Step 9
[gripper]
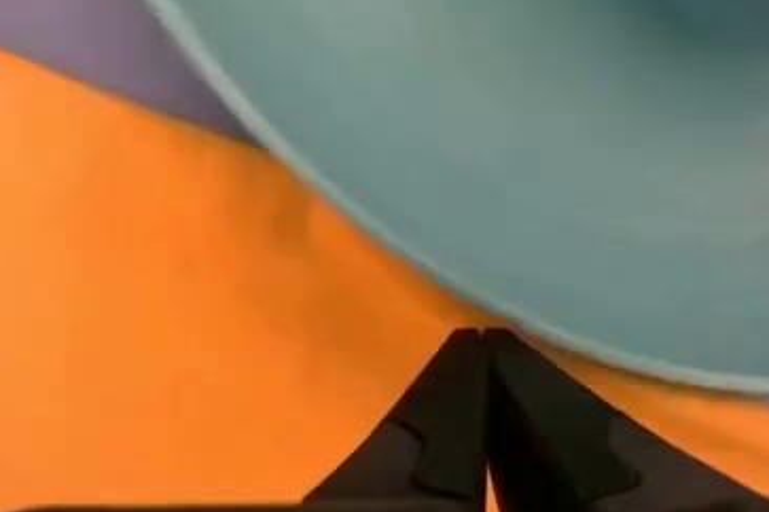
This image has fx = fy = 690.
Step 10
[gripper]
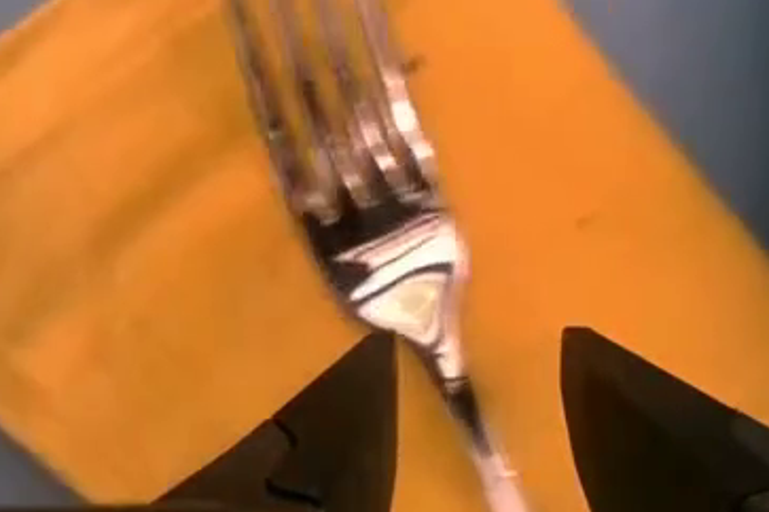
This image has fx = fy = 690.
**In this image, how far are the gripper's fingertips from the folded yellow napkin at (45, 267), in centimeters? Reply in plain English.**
Straight-line range from the fingertips to the folded yellow napkin at (45, 267): 7.1cm.

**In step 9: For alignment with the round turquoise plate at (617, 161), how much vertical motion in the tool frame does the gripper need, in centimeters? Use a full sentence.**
In the end effector's frame, the round turquoise plate at (617, 161)'s up/down displacement from the approach line is 2.1cm up.

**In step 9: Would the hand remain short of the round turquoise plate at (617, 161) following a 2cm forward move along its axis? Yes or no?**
yes

